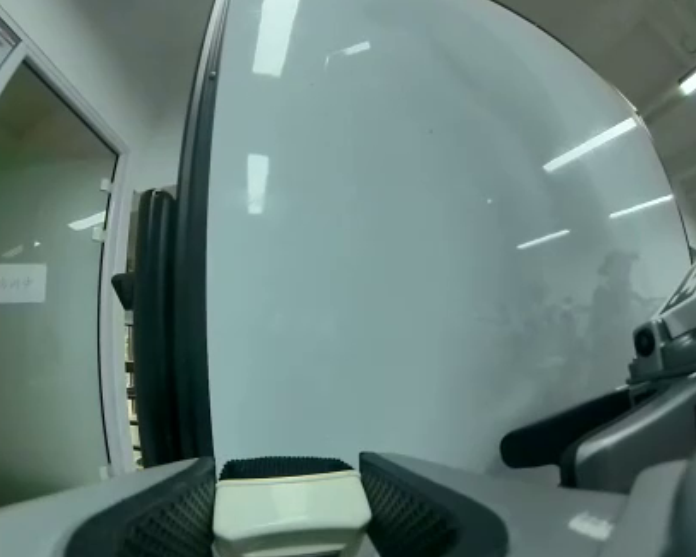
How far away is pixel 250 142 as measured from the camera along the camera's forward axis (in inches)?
6.20

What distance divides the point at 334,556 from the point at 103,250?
167.5 centimetres

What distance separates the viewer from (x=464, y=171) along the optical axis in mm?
202

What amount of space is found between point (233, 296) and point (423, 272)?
117mm

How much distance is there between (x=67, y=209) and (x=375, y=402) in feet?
5.17

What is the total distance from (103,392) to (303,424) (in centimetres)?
149.9

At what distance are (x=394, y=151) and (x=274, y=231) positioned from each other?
10.6 centimetres

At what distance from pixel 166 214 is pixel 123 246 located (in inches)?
62.61

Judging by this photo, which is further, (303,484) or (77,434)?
(77,434)

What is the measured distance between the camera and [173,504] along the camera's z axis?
0.135 feet

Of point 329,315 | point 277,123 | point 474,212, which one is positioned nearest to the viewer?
point 329,315

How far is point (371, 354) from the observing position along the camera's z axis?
0.483 feet

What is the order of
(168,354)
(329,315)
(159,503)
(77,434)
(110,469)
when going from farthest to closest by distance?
(110,469) > (77,434) > (329,315) > (168,354) > (159,503)

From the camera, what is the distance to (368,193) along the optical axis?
171 mm

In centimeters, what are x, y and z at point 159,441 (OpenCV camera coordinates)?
(-9.1, 8.0, 8.8)

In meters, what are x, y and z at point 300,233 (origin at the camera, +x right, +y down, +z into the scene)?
(-0.027, -0.027, 0.151)

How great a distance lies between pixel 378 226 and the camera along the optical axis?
167mm

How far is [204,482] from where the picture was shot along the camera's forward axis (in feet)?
0.18

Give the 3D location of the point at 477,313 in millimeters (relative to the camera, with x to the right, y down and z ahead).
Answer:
(90, 21, 177)

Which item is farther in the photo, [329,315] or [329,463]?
[329,315]

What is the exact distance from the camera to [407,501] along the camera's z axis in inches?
2.25

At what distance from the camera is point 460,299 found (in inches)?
6.87
